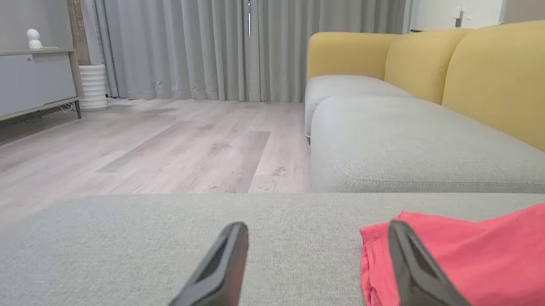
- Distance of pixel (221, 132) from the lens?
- 2.45 meters
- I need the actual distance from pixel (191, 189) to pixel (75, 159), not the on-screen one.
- 0.79 meters
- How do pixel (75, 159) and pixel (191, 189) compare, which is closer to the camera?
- pixel (191, 189)
